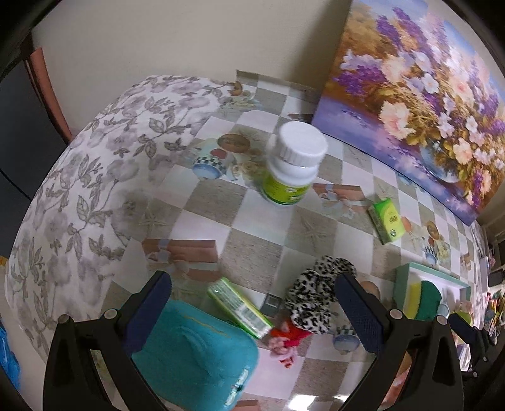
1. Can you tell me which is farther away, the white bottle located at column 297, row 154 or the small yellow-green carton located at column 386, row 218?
small yellow-green carton
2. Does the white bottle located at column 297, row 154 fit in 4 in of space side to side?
yes
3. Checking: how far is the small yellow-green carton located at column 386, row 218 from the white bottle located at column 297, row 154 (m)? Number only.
0.187
